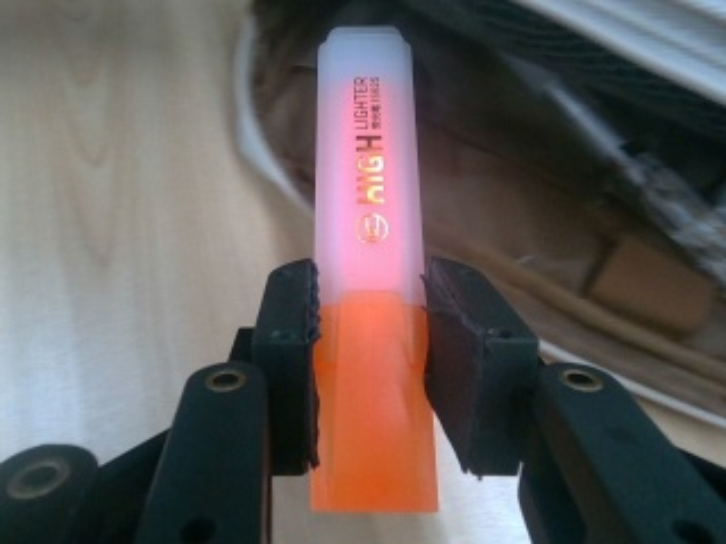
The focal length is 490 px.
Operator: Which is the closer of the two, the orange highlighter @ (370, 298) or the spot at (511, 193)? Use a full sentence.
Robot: For the orange highlighter @ (370, 298) versus the spot at (511, 193), closer to the camera is the orange highlighter @ (370, 298).
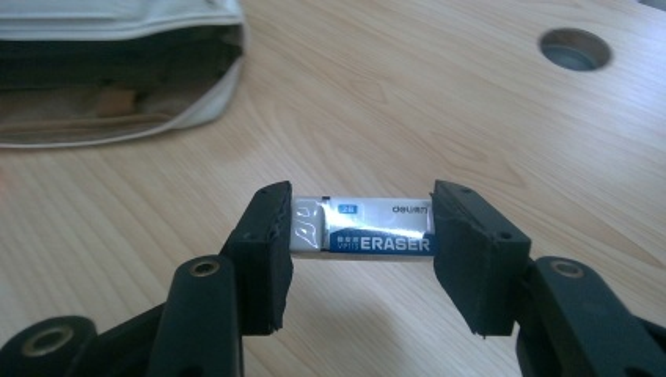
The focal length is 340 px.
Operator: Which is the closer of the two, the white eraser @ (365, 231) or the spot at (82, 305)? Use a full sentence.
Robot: For the white eraser @ (365, 231) versus the spot at (82, 305), closer to the camera is the white eraser @ (365, 231).
